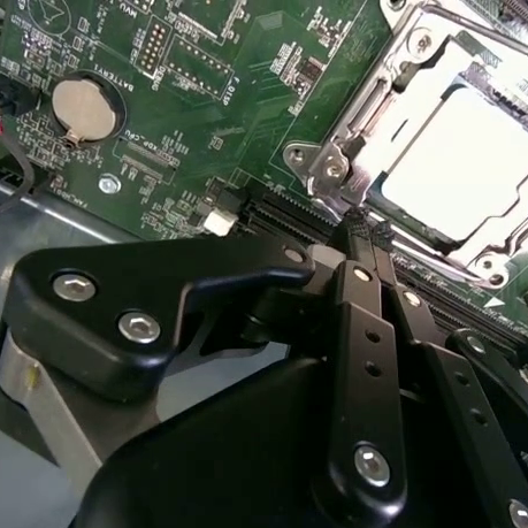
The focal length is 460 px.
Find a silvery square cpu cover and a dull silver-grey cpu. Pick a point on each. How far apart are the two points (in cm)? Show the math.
Silvery square cpu cover: pixel (353, 143), depth ≈ 14.9 cm
Dull silver-grey cpu: pixel (463, 161), depth ≈ 14.9 cm
Difference in the image plane ≈ 3.6 cm
Depth difference = 14.9 - 14.9 = 0.0 cm
Distance = √(difference in the image plane² + depth difference²) = √(3.6² + 0.0²) = 3.6 cm
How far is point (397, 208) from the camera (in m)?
0.163
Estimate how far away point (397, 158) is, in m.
0.150
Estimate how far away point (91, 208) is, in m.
0.172
